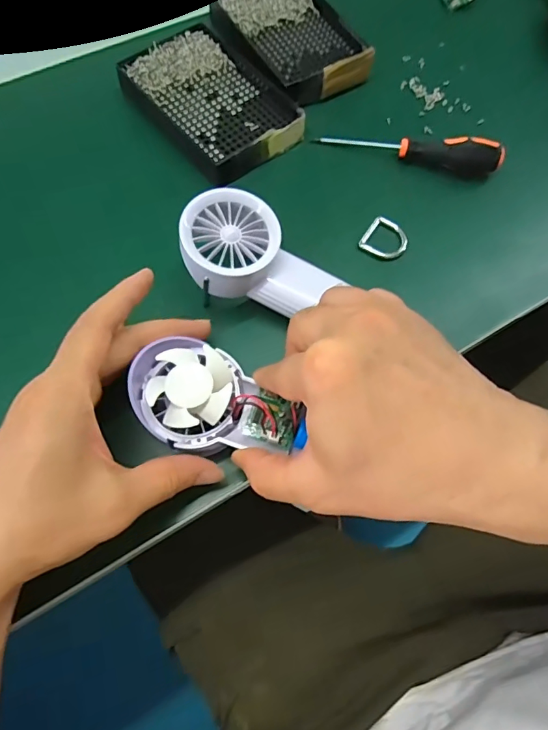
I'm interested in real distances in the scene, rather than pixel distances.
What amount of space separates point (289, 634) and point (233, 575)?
65 millimetres

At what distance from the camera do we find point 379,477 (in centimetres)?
18.8

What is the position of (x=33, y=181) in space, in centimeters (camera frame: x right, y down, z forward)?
(-22.6, -17.3, 44.1)

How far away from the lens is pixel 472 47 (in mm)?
435

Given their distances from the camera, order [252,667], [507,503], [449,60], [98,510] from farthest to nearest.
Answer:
1. [449,60]
2. [252,667]
3. [98,510]
4. [507,503]

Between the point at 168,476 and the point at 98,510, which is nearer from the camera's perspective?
the point at 98,510

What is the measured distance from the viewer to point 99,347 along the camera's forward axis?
0.775ft

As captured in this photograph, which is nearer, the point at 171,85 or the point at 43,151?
the point at 171,85

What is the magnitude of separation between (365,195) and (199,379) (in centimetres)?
22.9

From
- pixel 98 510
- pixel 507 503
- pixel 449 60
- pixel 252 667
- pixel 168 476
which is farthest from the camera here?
pixel 449 60

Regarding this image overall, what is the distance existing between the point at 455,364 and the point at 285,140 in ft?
0.83

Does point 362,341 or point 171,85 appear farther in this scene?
point 171,85

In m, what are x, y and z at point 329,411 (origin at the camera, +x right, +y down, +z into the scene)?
(0.022, 0.019, 0.190)

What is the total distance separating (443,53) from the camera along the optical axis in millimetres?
436

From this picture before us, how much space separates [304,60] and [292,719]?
1.775ft

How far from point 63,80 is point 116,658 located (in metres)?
1.00

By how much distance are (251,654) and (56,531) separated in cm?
24.5

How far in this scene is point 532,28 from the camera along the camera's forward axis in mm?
440

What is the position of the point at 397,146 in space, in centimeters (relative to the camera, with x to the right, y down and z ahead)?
(9.9, -17.6, 37.7)

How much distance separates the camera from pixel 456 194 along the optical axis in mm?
384

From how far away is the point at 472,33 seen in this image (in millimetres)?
444

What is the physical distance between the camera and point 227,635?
0.38 m

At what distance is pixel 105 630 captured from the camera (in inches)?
37.50
